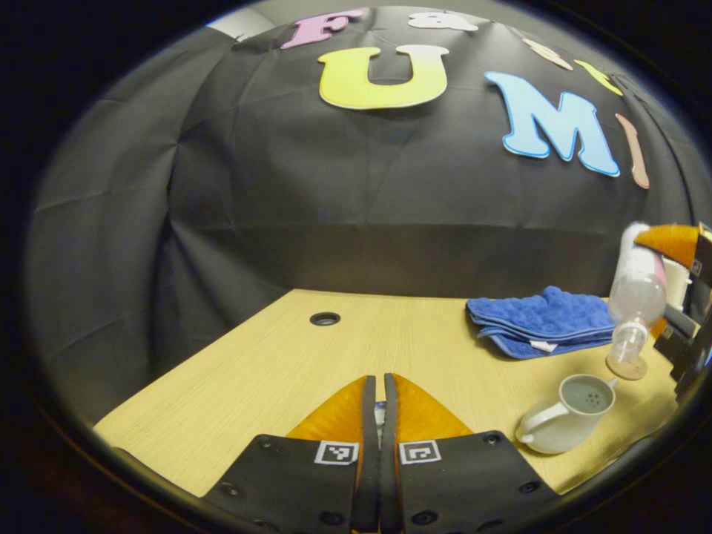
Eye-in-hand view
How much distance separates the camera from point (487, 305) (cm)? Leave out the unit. 37.8
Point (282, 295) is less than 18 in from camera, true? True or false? false
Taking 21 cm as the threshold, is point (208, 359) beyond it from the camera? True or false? true
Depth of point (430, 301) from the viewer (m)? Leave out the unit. 0.515
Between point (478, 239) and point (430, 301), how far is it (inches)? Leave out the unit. 7.5
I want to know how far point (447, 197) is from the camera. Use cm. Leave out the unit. 44.7
